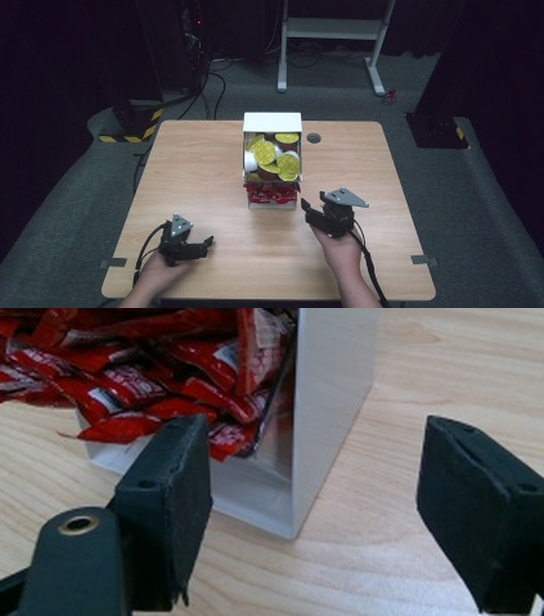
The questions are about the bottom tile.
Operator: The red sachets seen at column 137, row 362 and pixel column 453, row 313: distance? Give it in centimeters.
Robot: around 25.7 centimeters
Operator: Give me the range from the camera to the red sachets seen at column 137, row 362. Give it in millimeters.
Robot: around 164 millimeters
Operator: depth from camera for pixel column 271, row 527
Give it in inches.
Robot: around 8.6 inches
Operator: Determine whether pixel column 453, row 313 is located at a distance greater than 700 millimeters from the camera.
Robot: no
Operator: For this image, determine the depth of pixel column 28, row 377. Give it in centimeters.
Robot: around 17.2 centimeters
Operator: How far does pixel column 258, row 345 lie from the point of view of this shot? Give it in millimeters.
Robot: around 125 millimeters
